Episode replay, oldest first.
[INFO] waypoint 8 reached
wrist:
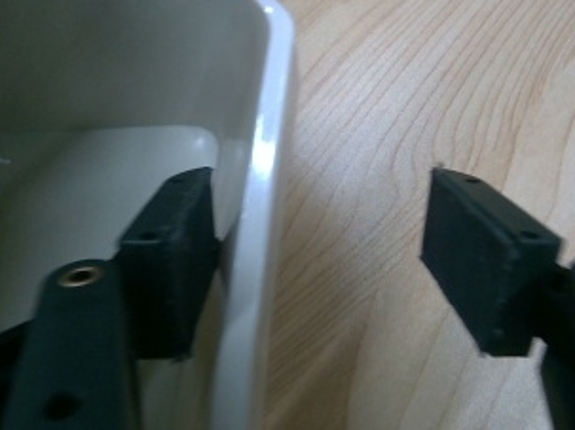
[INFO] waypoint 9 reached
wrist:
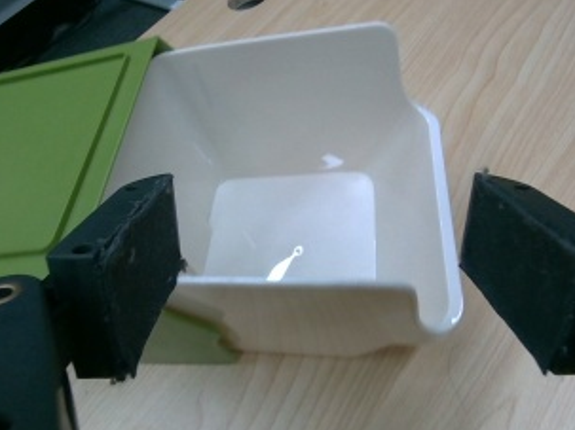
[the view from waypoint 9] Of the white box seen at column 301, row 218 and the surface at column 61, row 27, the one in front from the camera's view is the white box seen at column 301, row 218.
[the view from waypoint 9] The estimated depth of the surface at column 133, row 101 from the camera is 0.197 m.
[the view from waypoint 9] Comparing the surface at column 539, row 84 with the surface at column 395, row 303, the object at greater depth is the surface at column 539, row 84.
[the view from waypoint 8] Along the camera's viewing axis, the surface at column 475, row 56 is 0.166 m out.
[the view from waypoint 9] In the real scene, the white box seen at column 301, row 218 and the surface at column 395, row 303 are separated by 0.154 m, point to point.
